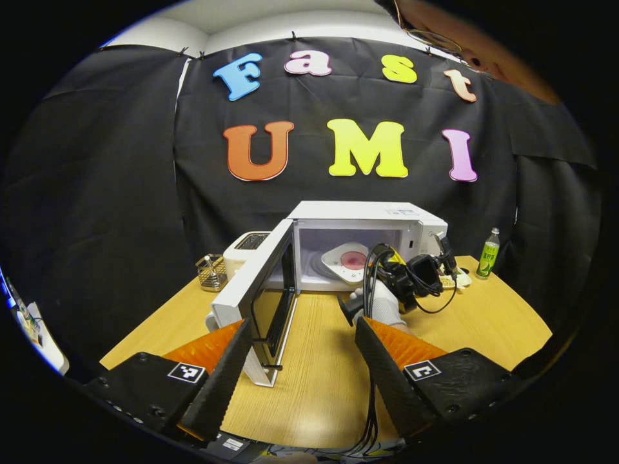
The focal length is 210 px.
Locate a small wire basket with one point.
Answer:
[211, 272]

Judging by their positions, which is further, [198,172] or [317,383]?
[198,172]

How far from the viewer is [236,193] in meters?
0.859

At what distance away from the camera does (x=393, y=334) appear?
11.3 cm

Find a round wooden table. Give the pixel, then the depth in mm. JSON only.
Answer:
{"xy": [316, 361], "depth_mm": 333}

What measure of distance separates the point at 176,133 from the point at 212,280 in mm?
793

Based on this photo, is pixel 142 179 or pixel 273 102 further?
pixel 273 102

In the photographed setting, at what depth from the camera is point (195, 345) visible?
3.69 inches

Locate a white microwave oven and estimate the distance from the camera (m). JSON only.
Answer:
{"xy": [361, 216], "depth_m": 0.507}

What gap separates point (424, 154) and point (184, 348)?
1.047 metres

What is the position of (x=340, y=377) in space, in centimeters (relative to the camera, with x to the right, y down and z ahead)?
(5.7, 30.4, 28.7)

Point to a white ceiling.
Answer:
[275,4]

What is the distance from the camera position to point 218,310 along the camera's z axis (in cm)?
18.7

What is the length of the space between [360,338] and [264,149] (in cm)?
88.3

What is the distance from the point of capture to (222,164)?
0.820m

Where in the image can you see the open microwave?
(358, 244)

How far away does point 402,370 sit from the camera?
7.3cm

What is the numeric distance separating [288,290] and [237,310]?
0.358m

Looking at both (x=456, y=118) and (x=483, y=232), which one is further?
(x=483, y=232)

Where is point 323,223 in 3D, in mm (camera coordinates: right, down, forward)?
(34, -22, 502)

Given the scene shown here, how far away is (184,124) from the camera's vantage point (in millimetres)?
721

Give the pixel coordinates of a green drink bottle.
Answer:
(489, 252)

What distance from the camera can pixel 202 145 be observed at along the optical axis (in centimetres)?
77.9
